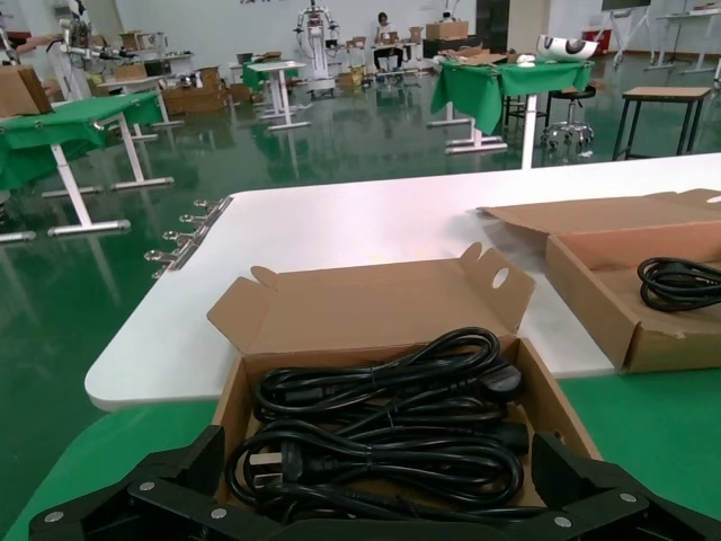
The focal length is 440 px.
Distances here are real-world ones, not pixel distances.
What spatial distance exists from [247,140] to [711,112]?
4.336m

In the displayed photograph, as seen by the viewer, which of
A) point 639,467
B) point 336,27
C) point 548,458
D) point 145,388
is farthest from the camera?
point 336,27

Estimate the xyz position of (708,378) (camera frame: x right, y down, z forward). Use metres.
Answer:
(0.288, 0.090, 0.358)

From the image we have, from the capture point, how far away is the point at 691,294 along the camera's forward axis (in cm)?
42.0

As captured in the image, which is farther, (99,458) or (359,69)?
(359,69)

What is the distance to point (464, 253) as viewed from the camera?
20.95 inches

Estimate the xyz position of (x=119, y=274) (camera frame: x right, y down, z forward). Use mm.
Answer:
(-1232, 35, 2279)

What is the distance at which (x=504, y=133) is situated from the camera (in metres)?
3.913

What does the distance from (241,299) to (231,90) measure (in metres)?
6.532

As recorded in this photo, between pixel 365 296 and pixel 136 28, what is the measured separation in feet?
23.596

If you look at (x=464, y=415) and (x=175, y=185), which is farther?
(x=175, y=185)

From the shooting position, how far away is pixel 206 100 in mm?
5933

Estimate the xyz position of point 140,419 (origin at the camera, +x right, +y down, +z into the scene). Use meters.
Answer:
(-0.185, 0.130, 0.374)

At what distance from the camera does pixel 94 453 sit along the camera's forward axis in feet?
1.134

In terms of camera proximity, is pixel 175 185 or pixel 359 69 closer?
pixel 175 185

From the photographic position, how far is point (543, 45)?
237.1 cm

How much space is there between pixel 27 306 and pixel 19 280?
35.7cm

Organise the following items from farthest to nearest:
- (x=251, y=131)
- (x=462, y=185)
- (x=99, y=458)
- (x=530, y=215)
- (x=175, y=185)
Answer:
(x=251, y=131) > (x=175, y=185) > (x=462, y=185) > (x=530, y=215) > (x=99, y=458)

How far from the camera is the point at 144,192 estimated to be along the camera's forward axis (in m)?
3.454

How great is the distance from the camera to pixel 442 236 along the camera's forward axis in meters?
0.619

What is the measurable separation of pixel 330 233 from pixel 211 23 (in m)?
6.642

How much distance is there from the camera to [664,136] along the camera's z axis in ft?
10.707

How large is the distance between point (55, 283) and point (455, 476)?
256.0cm
